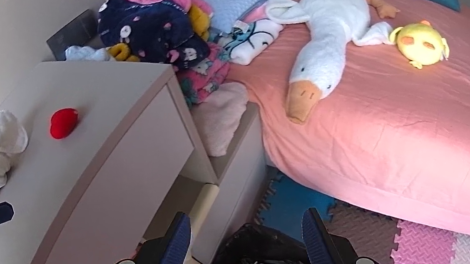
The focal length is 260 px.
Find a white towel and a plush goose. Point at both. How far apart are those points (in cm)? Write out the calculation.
White towel: at (217, 117), depth ≈ 64.1 cm
Plush goose: at (333, 6), depth ≈ 72.8 cm
Difference in the image plane ≈ 54.7 cm
Depth difference = 72.8 − 64.1 = 8.7 cm
Distance = √(difference in the image plane² + depth difference²) = √(54.7² + 8.7²) = 55.4 cm
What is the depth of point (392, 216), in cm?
83.5
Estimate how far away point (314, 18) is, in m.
0.755
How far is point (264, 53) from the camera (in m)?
0.780
